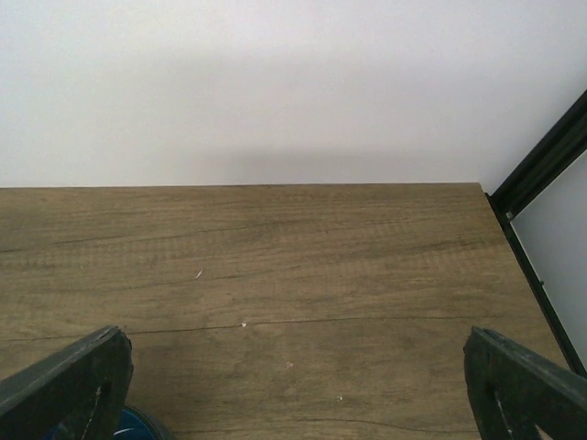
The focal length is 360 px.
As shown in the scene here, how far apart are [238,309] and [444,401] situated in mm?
197

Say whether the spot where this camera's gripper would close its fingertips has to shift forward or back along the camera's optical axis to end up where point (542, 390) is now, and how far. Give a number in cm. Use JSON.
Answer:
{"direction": "back", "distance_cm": 3.0}

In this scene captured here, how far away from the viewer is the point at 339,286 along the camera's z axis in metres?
0.36

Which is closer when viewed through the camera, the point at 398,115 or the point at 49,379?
the point at 49,379

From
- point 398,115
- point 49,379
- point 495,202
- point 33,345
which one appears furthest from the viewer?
point 495,202

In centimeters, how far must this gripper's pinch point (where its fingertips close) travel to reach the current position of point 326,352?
24.2

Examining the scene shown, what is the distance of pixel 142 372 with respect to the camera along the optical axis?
29.7 cm

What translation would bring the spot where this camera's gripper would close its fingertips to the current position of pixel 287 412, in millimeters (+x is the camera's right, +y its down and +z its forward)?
(-5, 122, 195)

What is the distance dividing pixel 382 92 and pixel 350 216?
139mm

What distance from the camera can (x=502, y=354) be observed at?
0.254ft

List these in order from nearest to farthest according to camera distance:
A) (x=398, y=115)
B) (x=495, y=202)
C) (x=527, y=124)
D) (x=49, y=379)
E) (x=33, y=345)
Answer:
(x=49, y=379) → (x=33, y=345) → (x=398, y=115) → (x=527, y=124) → (x=495, y=202)

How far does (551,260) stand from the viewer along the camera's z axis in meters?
0.42

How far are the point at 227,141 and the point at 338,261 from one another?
17.0 cm

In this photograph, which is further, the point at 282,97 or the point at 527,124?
the point at 527,124

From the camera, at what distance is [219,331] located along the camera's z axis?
32.3 cm

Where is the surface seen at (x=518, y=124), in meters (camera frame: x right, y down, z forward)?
(0.245, -0.103, 0.383)

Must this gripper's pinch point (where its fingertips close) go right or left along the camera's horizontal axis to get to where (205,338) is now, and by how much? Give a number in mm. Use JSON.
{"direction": "left", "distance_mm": 78}

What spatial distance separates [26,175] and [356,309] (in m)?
0.38

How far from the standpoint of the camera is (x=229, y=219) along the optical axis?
1.289ft

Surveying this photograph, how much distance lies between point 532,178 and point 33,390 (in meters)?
0.50

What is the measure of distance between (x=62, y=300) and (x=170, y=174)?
0.16 m

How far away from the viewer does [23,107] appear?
31.6 cm

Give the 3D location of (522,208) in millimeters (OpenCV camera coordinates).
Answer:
(302, -15, 464)

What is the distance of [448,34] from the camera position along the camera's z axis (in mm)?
293

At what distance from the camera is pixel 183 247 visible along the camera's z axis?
0.37 m

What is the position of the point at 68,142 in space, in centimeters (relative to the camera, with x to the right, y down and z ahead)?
(-22.2, -7.7, 35.2)

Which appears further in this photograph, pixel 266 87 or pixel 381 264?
pixel 381 264
